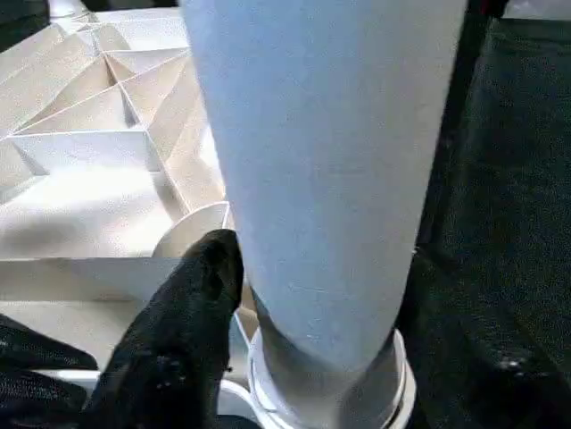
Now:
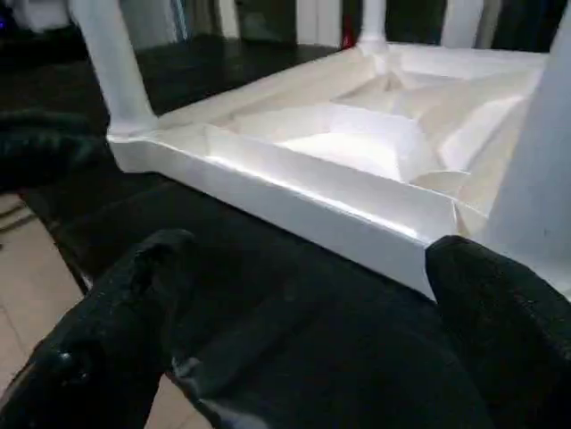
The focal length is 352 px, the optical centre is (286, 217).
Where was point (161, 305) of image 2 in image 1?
on the gripper
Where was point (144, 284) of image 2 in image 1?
on the gripper
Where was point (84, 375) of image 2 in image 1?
on the gripper
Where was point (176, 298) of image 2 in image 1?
on the gripper
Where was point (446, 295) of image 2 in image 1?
on the gripper
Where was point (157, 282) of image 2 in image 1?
on the gripper
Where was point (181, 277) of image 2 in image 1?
on the gripper
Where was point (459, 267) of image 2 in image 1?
on the gripper
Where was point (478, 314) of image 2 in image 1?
on the gripper
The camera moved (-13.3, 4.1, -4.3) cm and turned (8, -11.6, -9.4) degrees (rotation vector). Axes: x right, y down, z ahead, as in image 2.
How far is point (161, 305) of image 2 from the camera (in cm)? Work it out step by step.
Same point in image 1: it moves with the camera, so can't triangulate
Depth by eye ≈ 7.3 cm
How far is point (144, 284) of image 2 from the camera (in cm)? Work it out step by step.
Same point in image 1: it moves with the camera, so can't triangulate
Depth by eye ≈ 6.9 cm
